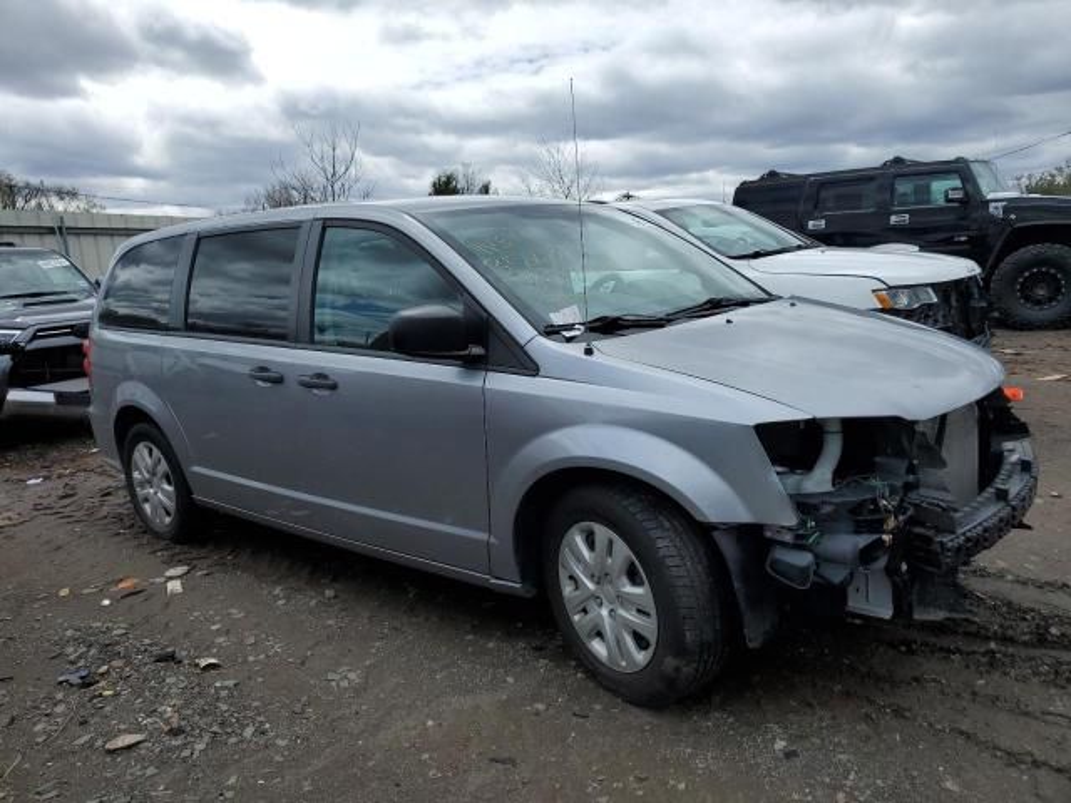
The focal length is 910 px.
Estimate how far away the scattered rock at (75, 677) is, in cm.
356.4
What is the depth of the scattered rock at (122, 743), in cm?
308.2
